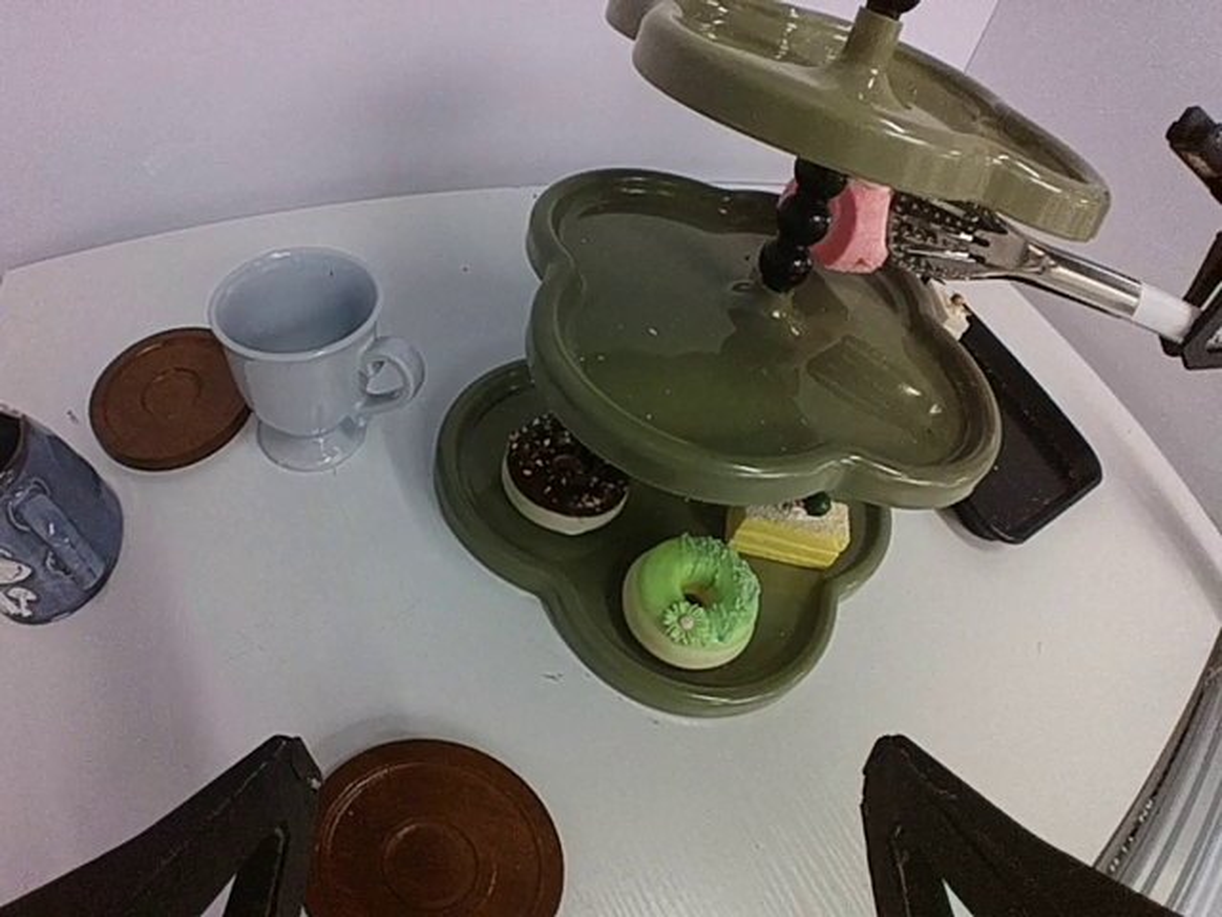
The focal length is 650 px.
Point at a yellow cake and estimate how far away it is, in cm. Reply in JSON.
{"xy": [787, 532], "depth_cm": 33.9}
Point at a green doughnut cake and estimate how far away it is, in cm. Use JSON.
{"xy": [692, 597], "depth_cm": 31.8}
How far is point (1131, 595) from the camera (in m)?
0.419
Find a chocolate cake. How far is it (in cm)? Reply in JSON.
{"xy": [564, 472], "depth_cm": 33.6}
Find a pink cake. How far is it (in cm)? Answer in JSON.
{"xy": [850, 228], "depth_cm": 28.1}
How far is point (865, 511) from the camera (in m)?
0.392
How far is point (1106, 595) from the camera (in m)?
0.411
